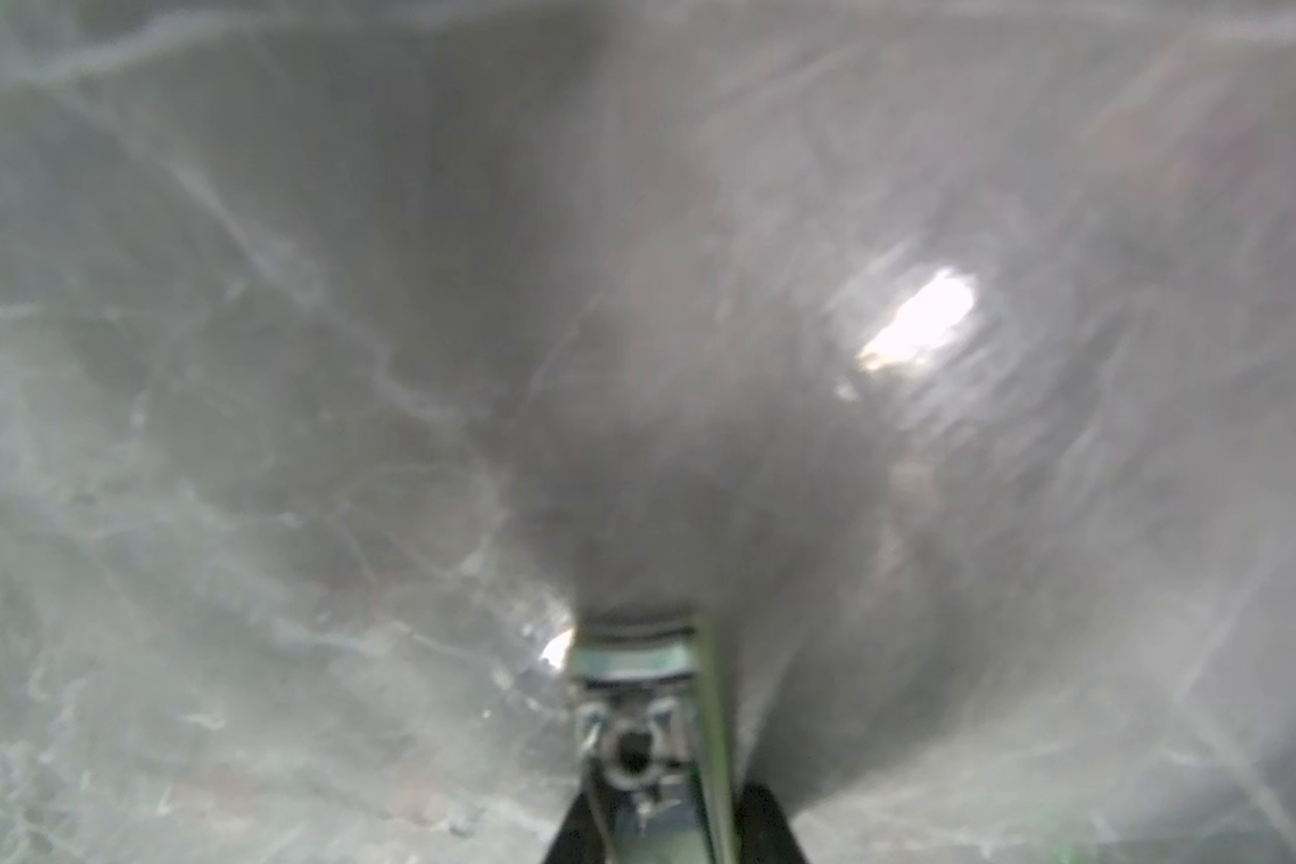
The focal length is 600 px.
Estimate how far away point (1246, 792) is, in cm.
8.5
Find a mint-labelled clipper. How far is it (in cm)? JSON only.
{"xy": [645, 680], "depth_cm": 7.5}
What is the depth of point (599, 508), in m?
0.071
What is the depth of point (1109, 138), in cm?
5.2
